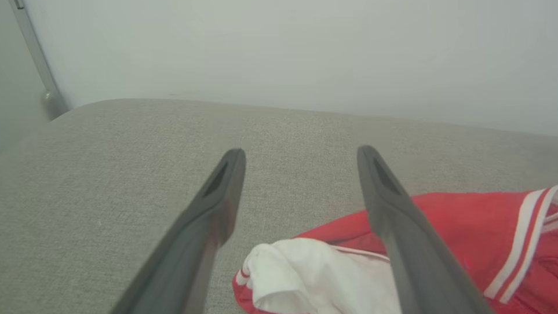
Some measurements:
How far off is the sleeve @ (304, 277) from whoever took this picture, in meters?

It's 0.182 meters away.

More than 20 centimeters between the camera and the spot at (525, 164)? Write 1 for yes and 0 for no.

1

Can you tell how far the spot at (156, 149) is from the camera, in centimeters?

Estimated at 36.4 centimeters.

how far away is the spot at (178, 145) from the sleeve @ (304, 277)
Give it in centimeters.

approx 25.1 centimeters

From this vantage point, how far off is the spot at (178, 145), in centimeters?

It's about 37.0 centimeters away.

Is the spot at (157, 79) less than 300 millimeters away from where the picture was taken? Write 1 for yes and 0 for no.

0

